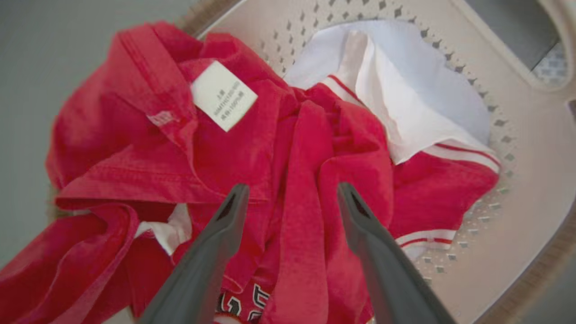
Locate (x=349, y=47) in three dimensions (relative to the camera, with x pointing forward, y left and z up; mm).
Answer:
(186, -52, 106)

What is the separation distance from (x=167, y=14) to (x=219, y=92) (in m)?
0.26

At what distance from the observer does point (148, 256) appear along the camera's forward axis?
13.9 cm

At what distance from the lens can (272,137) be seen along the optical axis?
14.4 cm

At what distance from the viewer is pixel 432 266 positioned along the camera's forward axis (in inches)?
5.91

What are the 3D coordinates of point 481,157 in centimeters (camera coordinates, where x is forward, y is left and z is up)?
(14.9, -13.4, 1.0)

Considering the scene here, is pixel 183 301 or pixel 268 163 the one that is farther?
pixel 268 163

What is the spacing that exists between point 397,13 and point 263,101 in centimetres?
11.6

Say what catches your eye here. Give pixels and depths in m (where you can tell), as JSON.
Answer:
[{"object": "basket", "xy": [531, 148], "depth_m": 0.131}, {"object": "clothing", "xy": [135, 148]}]

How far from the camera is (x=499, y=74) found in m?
0.13

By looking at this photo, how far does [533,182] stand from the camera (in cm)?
12.8

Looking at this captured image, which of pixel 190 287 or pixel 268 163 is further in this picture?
pixel 268 163

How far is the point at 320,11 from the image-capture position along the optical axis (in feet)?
0.57

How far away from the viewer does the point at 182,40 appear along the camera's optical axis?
13.3cm

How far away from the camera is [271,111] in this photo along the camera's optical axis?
147 millimetres

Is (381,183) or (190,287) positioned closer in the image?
(190,287)

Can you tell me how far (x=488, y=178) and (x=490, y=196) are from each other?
15 millimetres

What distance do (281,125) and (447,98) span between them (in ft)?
0.42
